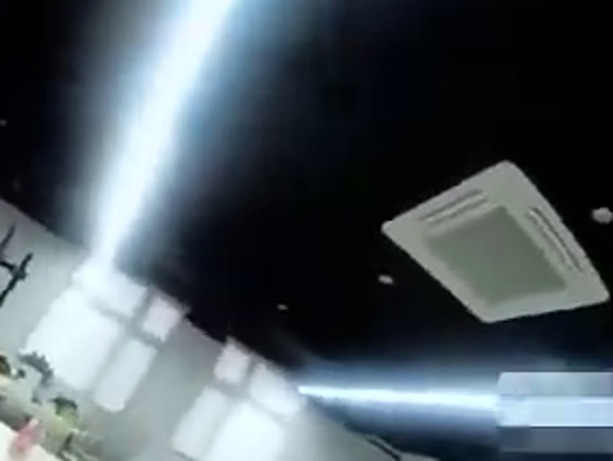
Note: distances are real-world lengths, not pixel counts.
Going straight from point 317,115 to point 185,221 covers 173cm.
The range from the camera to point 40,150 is 351cm.
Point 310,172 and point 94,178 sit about 214cm from each other.
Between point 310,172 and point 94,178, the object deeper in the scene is point 94,178.
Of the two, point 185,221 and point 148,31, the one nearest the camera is point 148,31.
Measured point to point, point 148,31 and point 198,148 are 82cm apart.
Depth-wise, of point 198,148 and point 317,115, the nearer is point 317,115.
